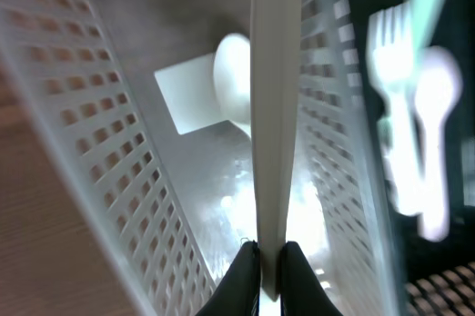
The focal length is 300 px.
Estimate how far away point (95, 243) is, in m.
0.223
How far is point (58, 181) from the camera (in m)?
0.205
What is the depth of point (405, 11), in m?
0.195
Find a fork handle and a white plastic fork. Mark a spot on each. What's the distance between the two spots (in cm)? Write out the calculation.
Fork handle: pixel (404, 143), depth ≈ 22.5 cm
White plastic fork: pixel (389, 44), depth ≈ 19.9 cm
Gap in the image plane ≈ 7.0 cm
Depth gap = 22.5 - 19.9 = 2.6 cm
Total distance = √(gap in the image plane² + depth gap²) = √(7.0² + 2.6²) = 7.5 cm
